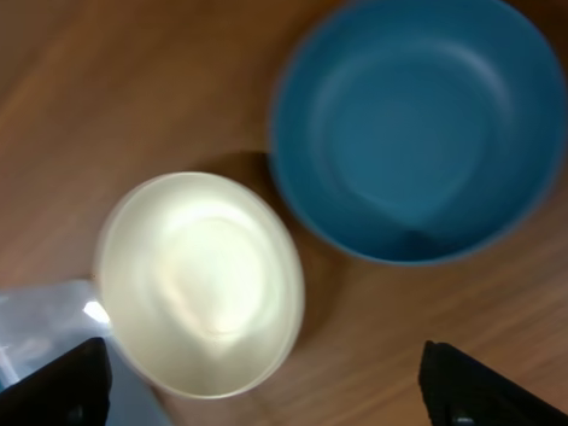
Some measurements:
lateral correction for the dark blue bowl at 421,112	Right by 11.9 centimetres.
TCP approach distance the dark blue bowl at 421,112	25.8 centimetres.
